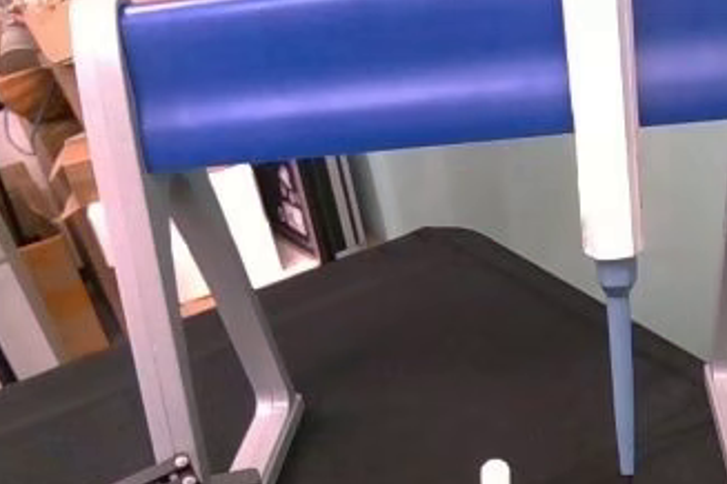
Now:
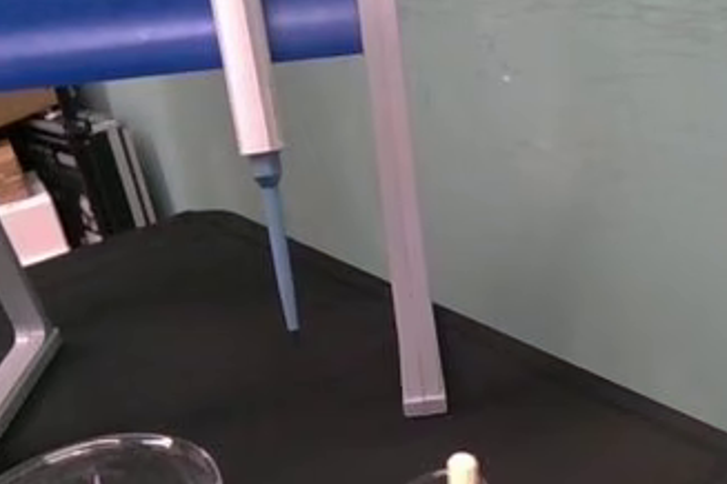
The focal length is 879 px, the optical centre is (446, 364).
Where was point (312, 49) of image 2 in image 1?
[692, 112]
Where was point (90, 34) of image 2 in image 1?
[396, 87]
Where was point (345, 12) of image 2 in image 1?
out of view
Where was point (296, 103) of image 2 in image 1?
hidden
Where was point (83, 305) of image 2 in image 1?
[322, 355]
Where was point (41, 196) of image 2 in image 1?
[241, 165]
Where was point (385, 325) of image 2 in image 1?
[696, 421]
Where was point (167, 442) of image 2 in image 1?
out of view
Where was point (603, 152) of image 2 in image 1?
out of view
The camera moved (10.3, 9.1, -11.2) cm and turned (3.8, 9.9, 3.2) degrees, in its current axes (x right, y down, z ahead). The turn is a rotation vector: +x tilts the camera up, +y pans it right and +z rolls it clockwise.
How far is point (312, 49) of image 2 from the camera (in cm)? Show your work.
Match in image 1: (692, 112)
Lens distortion: small
Corrected for the turn = (692, 112) rotated by (-3.8, -9.9, -3.2) degrees = (520, 172)
Shift in x = 520 - 312 = 208 px
Pixels from centre = 520 - 446 = 74 px
Depth = (focal length * move right - pixels from centre * move ahead) / shift = (879 * 10.3 - 74 * (-11.2)) / 208 = (9053.7 - (-828.8)) / 208 = 9882.5 / 208 = 47.5 cm
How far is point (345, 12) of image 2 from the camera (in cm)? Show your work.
Match in image 1: out of view, so can't triangulate
Depth ≈ 46.7 cm
